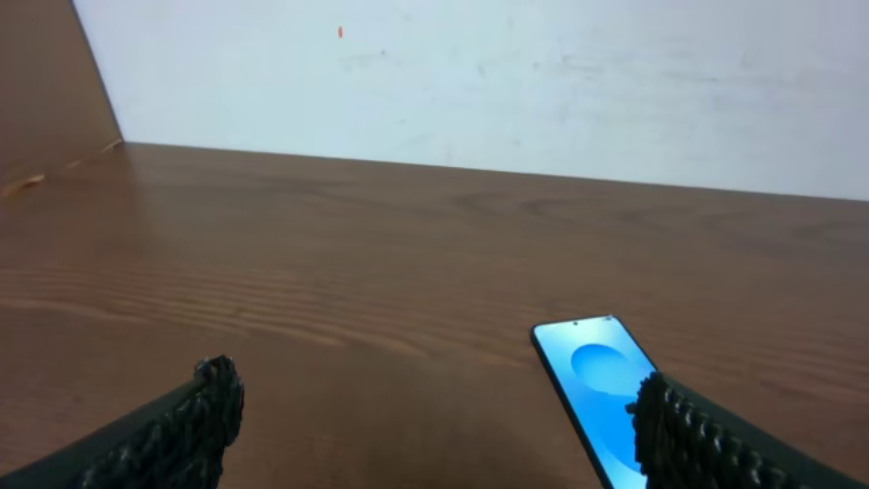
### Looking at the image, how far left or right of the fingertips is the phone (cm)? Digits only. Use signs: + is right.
11.3

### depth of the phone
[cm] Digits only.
31.5

